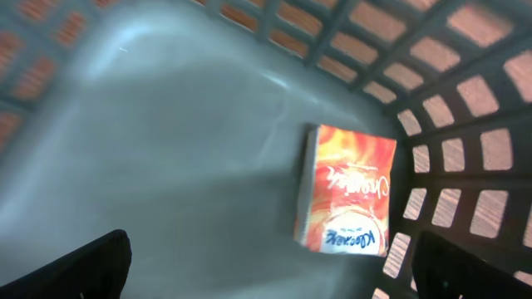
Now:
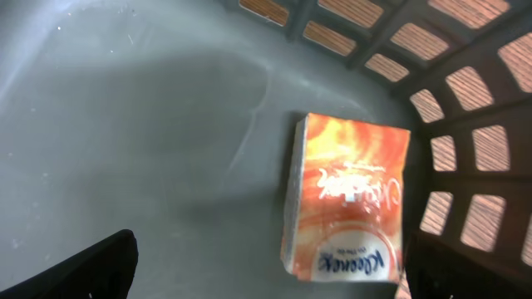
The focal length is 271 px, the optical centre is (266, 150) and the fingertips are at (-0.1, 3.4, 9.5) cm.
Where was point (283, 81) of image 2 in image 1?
[298, 99]
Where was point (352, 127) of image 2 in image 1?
[353, 136]
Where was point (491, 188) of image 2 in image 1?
[453, 184]
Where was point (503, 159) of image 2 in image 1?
[461, 162]
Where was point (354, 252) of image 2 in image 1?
[353, 230]
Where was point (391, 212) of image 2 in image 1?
[380, 201]
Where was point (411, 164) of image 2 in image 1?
[397, 167]
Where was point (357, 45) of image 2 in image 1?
[357, 75]
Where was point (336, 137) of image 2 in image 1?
[341, 143]
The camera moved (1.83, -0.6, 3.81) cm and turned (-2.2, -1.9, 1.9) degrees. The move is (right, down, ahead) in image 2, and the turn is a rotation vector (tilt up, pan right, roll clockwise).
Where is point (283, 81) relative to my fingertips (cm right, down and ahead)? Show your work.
Same point in image 1: (298, 99)
Lens distortion: small
Without the rotation = (298, 99) rotated by (2.2, 1.9, -1.9) degrees = (306, 87)
Parallax in x = 306 − 283 = 23 px
Pixels from centre = 306 − 266 = 40 px
Depth = (focal length × move right − pixels from centre × move ahead) ÷ parallax = (271 × 1.83 − 40 × 3.81) ÷ 23 = (495.93 − 152.4) ÷ 23 = 343.53 ÷ 23 = 14.9 cm
Right of the camera = (x − centre x) × depth ÷ focal length = (283 − 266) × 14.9 ÷ 271 = 0.9 cm
Down from the camera = (y − centre y) × depth ÷ focal length = (81 − 150) × 14.9 ÷ 271 = -3.8 cm
Offset = (right, down, depth) − fingertips = (0.9, -3.8, 14.9) − (-0.1, 3.4, 9.5) = (1.0, -7.2, 5.4) cm
If I closed now, would that point be between the fingertips? no
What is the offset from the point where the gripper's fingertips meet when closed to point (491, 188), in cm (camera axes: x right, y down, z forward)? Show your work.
Same point in image 1: (453, 184)
Lens distortion: small
Without the rotation = (453, 184) rotated by (2.2, 1.9, -1.9) degrees = (467, 168)
Parallax in x = 467 − 491 = -24 px
Pixels from centre = 467 − 266 = 201 px
Depth = (focal length × move right − pixels from centre × move ahead) ÷ parallax = (271 × 1.83 − 201 × 3.81) ÷ (-24) = (495.93 − 765.81) ÷ (-24) = -269.88 ÷ (-24) = 11.2 cm
Right of the camera = (x − centre x) × depth ÷ focal length = (491 − 266) × 11.2 ÷ 271 = 9.3 cm
Down from the camera = (y − centre y) × depth ÷ focal length = (188 − 150) × 11.2 ÷ 271 = 1.6 cm
Offset = (right, down, depth) − fingertips = (9.3, 1.6, 11.2) − (-0.1, 3.4, 9.5) = (9.4, -1.8, 1.7) cm
If I closed now, would that point be between the fingertips? no
